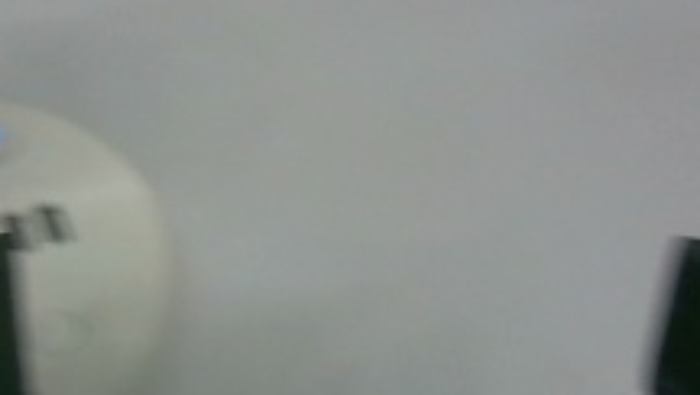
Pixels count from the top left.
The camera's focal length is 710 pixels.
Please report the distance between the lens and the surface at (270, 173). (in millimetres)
236mm.
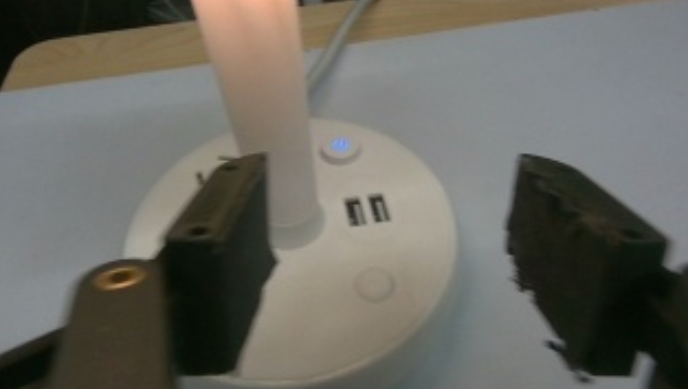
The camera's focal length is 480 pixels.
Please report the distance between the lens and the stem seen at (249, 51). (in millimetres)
108mm.
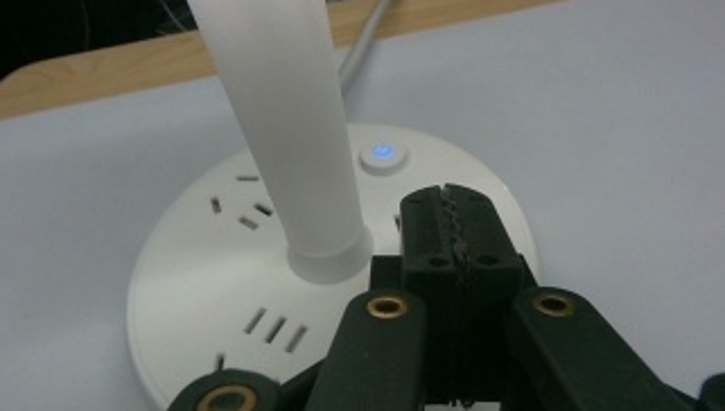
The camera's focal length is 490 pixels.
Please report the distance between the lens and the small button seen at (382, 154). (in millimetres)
162mm.
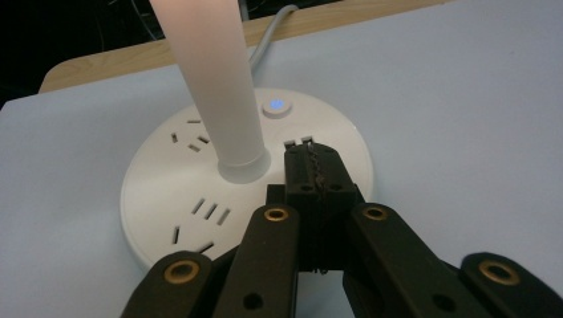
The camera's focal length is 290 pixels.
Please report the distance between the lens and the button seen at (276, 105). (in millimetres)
154mm.
